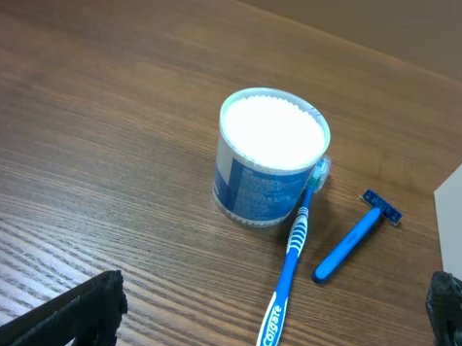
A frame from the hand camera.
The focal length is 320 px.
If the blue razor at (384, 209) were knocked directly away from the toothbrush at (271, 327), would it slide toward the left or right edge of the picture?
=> Right.
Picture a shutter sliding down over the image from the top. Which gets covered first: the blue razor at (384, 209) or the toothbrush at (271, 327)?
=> The blue razor.
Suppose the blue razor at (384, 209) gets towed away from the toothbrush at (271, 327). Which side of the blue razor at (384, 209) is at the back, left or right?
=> Left.
